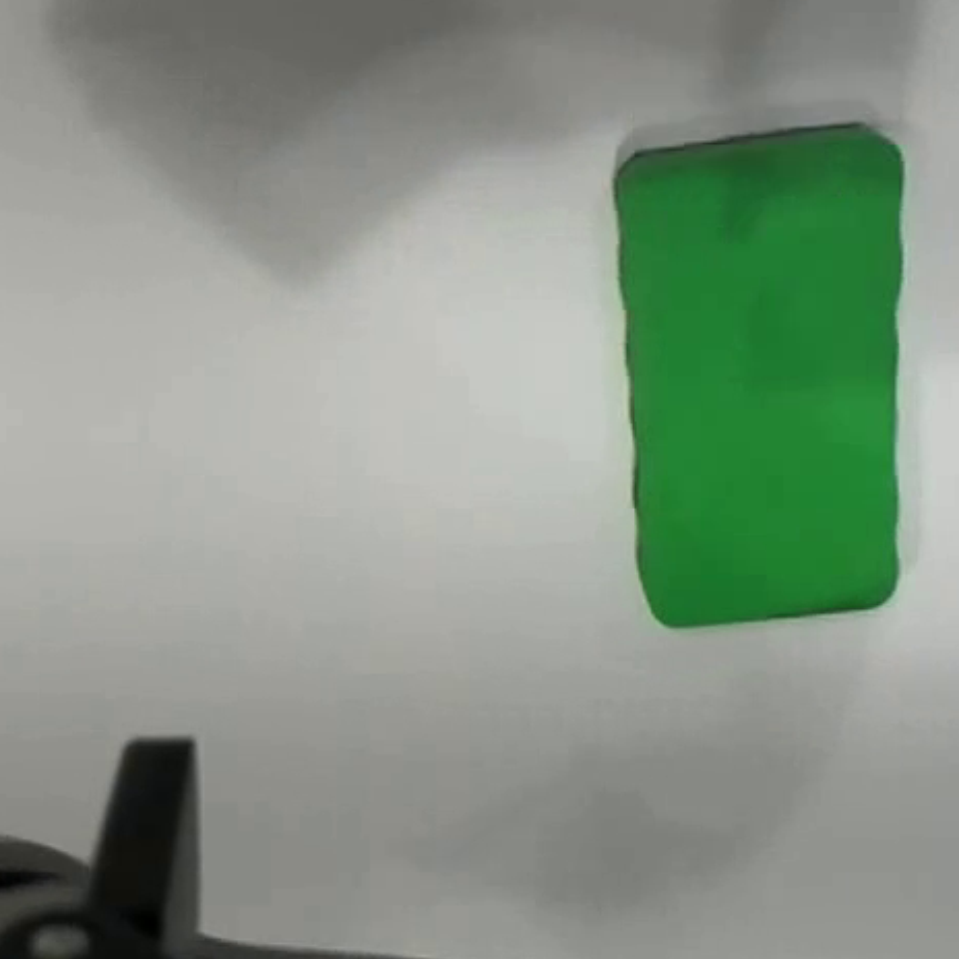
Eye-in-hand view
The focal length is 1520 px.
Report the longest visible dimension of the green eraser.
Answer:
About 4.1 in
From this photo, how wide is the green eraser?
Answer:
About 2.2 in
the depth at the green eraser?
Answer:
About 12.4 in
